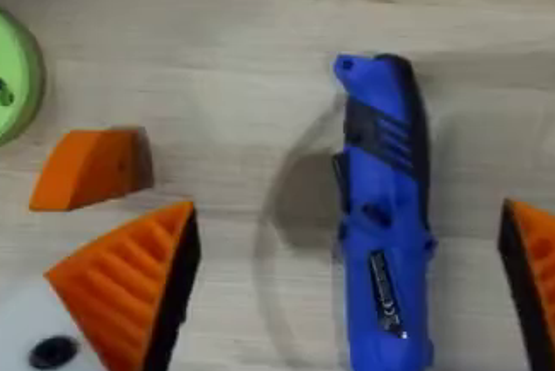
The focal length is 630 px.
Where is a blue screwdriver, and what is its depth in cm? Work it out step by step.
Pixel: (381, 163)
Endpoints: (341, 251), (434, 246)
Size in pixels = √((434 - 341)² + (251 - 246)²) = 93 px
Real size ≈ 5.2 cm
Depth = focal length × real size / size in pixels = 630 × 5.2 / 93 = 35.2 cm
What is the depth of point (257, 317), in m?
0.390
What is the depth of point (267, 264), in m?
0.386
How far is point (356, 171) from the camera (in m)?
0.346
